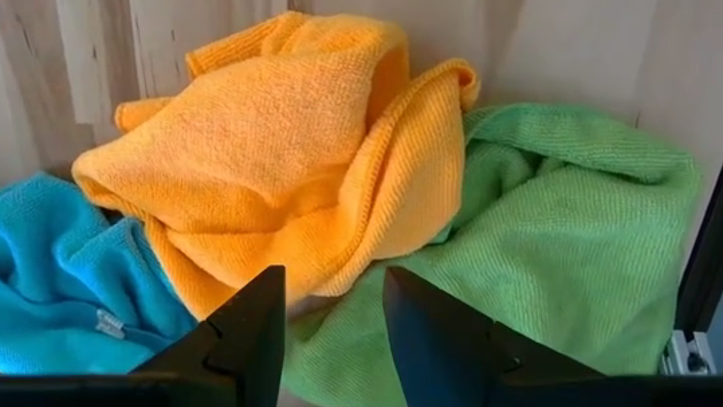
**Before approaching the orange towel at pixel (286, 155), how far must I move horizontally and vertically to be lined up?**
Left by 18 mm, then up by 11 mm.

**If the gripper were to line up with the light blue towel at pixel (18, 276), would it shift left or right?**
Left.

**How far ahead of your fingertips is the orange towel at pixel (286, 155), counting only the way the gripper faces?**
103 mm.

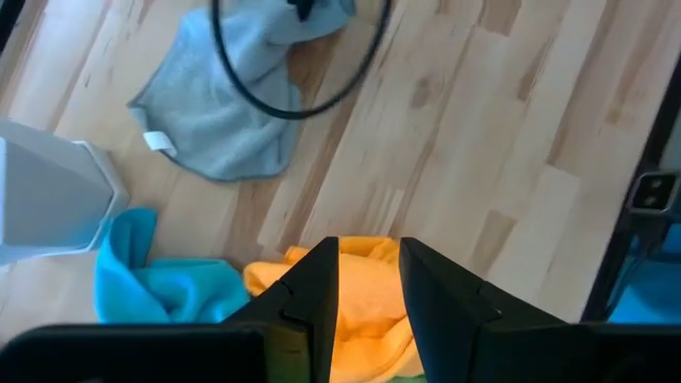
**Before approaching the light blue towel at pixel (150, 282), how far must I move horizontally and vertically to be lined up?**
Left by 206 mm, then down by 147 mm.

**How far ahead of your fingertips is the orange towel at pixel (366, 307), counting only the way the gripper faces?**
177 mm.

